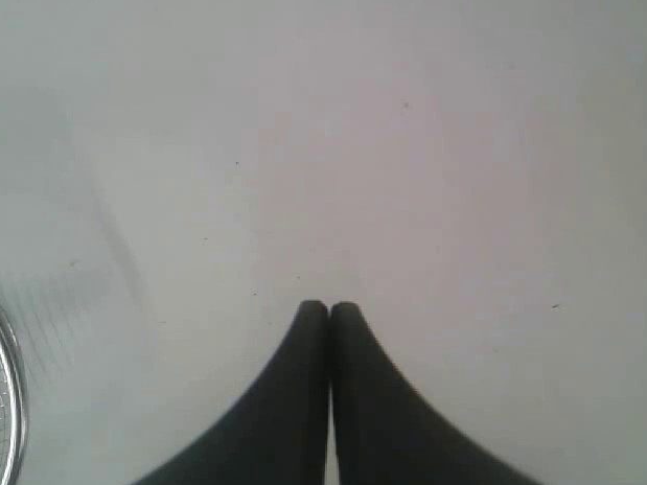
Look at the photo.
pixel (x=464, y=147) depth value: 30.7 centimetres
pixel (x=491, y=65) distance from viewpoint: 30.6 centimetres
depth order pixel (x=136, y=143) vs pixel (x=276, y=384) - farther: pixel (x=136, y=143)
farther object (pixel (x=296, y=199) | pixel (x=186, y=460)): pixel (x=296, y=199)
estimated depth of pixel (x=109, y=254): 30.4 centimetres
line length pixel (x=136, y=143) to pixel (x=464, y=147): 19.4 centimetres
